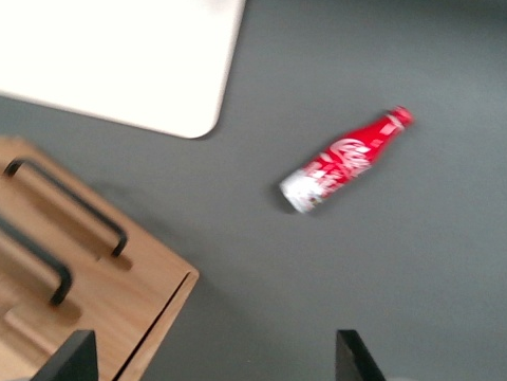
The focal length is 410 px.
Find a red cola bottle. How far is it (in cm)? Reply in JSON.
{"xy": [343, 161], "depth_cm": 53.1}
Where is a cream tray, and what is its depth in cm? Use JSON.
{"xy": [106, 28], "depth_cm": 57.6}
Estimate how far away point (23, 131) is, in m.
0.615
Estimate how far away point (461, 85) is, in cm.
54.5
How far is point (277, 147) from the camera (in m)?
0.583
